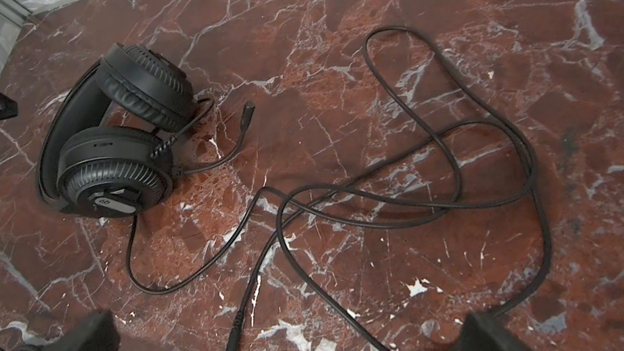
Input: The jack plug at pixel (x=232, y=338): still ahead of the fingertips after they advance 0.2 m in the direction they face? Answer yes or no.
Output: No
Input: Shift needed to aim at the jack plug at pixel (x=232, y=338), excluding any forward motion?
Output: 0.038 m left, then 0.179 m down
